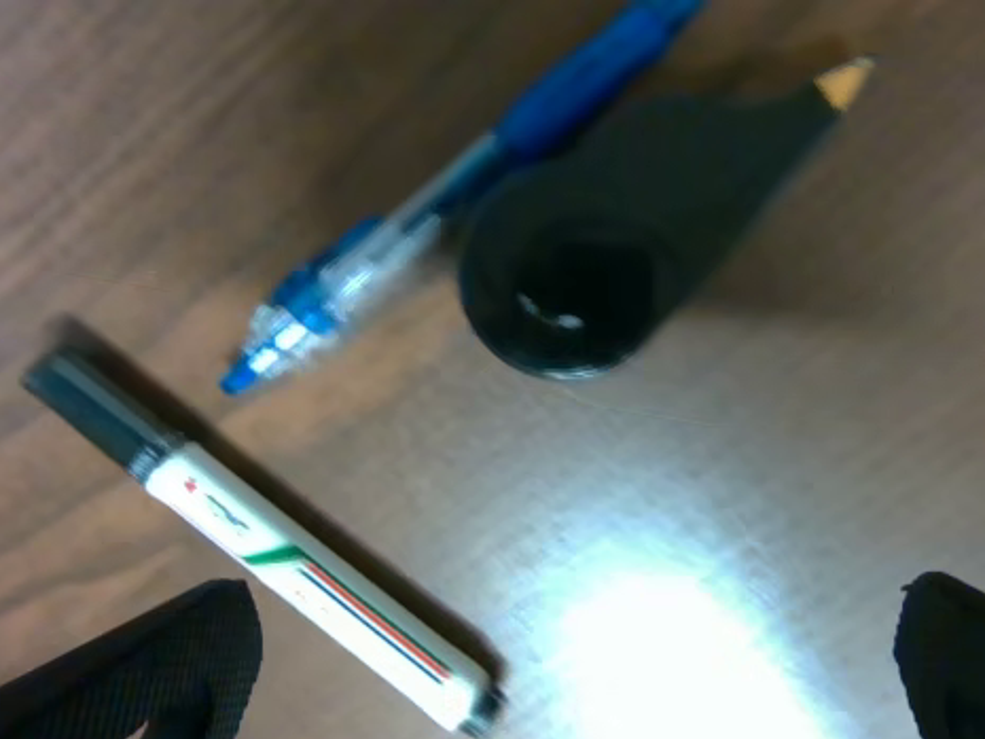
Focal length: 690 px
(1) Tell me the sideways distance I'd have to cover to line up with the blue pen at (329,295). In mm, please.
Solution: 56 mm left
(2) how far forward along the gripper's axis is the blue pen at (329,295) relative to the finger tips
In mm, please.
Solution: 81 mm
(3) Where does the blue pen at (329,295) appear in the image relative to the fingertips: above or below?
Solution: above
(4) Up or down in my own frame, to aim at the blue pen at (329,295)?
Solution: up
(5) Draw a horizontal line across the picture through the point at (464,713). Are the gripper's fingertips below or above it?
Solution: above
